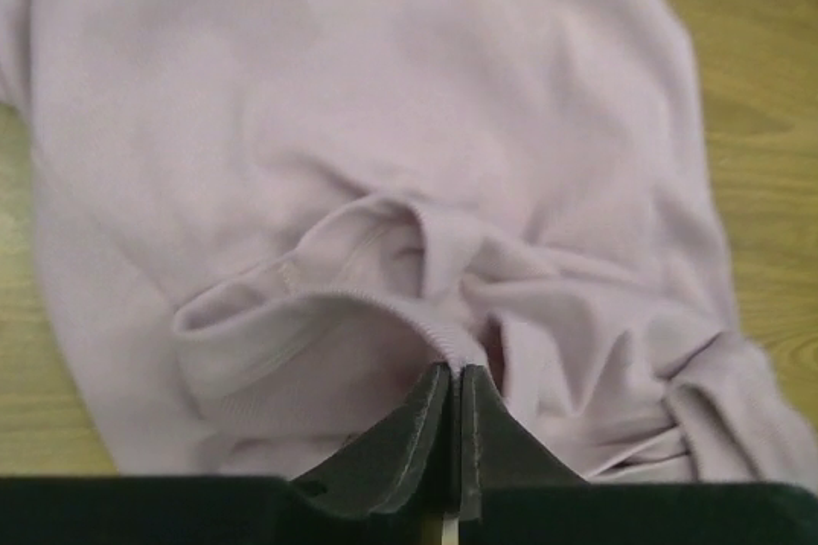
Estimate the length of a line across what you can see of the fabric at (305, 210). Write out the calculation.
Actual size ≈ 27.4 cm
Opposite edges: (37, 210), (713, 210)
Size in the image = 713 − 37 = 676 px
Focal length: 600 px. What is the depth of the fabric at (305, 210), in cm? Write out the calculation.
Depth = focal length × actual size ÷ size in the image = 600 × 27.4 ÷ 676 = 24.3 cm
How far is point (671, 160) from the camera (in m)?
0.275
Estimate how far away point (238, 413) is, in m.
0.200
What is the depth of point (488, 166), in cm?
26.1
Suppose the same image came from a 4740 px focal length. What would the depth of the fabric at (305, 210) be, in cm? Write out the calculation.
Depth = focal length × actual size ÷ size in the image = 4740 × 27.4 ÷ 676 = 192.1 cm
